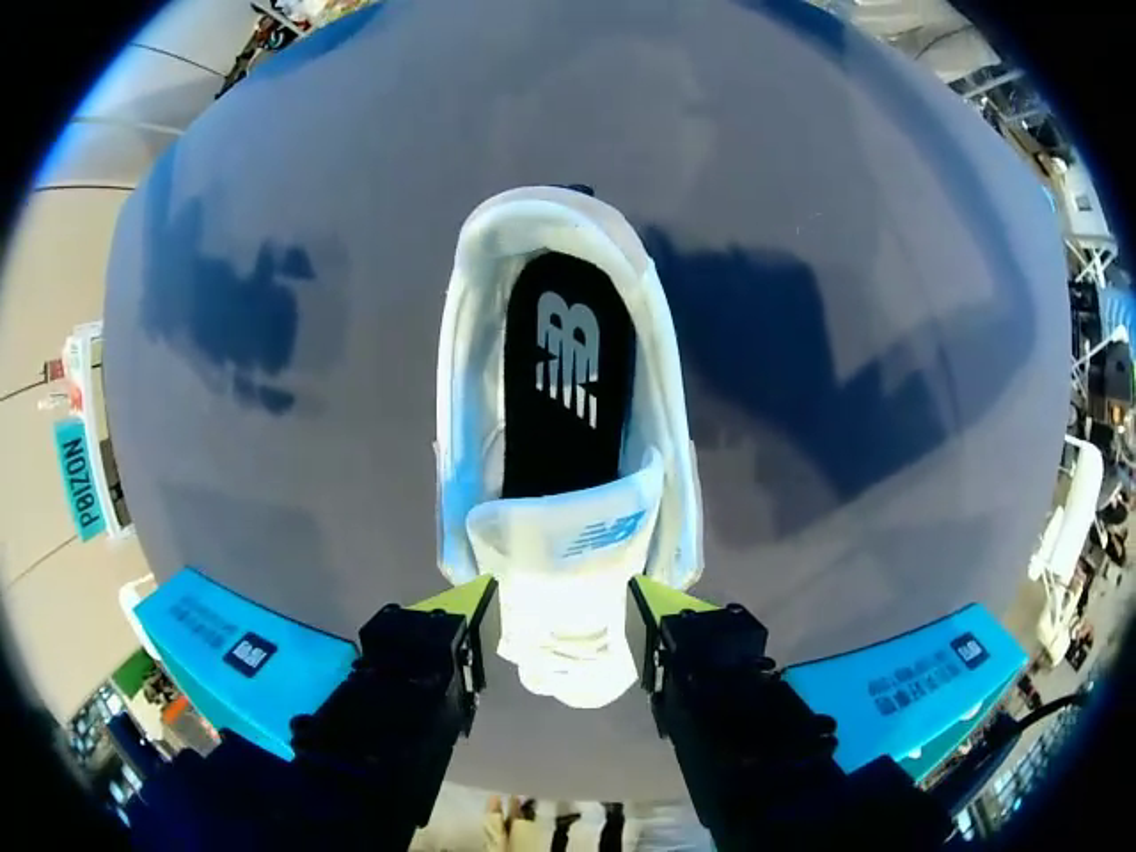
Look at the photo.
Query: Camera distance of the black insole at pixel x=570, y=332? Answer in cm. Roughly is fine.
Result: 16
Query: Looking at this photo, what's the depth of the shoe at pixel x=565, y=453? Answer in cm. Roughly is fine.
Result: 18
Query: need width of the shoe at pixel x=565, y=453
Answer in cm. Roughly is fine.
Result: 9
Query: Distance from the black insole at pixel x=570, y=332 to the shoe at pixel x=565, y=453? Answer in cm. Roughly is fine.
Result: 6
